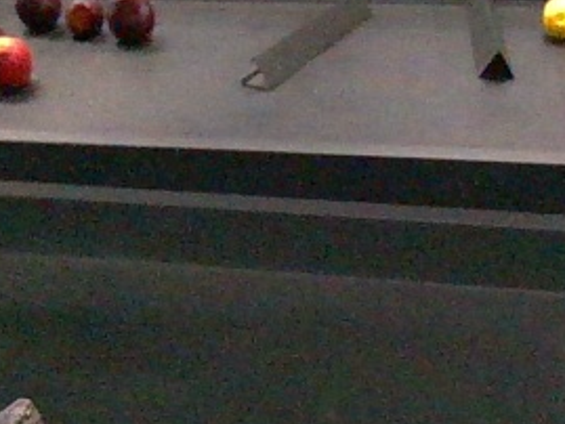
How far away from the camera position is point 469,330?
0.737 metres

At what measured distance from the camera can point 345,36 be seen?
1359mm

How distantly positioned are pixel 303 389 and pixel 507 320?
201 millimetres

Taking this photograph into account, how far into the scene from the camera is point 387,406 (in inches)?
26.12

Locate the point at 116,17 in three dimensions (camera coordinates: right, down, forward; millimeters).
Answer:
(-260, -306, 1345)

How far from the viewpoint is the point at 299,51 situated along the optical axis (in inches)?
50.34

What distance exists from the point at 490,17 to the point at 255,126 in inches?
18.07

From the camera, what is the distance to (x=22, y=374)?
0.716 meters

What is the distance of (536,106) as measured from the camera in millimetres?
1103

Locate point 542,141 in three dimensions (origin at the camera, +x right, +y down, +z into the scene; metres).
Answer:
(0.318, -0.086, 1.013)

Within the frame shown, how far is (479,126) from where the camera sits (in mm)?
1057

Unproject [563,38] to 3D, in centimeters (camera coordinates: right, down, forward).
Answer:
(44.5, -27.3, 131.3)

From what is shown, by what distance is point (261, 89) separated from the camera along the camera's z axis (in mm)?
1190

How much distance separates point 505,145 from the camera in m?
1.007
